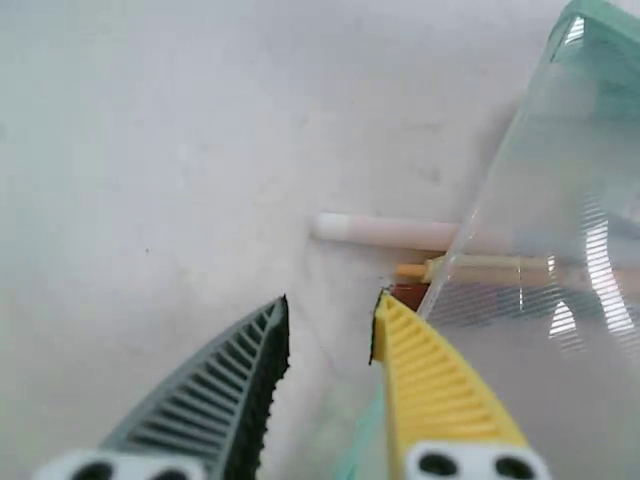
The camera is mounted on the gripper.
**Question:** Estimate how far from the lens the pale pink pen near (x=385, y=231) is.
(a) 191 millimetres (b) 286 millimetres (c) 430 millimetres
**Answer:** (a)

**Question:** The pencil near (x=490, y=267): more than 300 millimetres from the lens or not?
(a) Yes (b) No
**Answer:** (b)

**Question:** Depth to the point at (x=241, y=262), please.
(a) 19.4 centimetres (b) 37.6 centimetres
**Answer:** (a)

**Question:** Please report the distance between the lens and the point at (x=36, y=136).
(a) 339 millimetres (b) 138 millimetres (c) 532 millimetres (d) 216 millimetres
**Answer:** (d)

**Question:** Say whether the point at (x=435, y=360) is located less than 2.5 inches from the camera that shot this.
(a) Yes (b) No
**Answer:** (b)

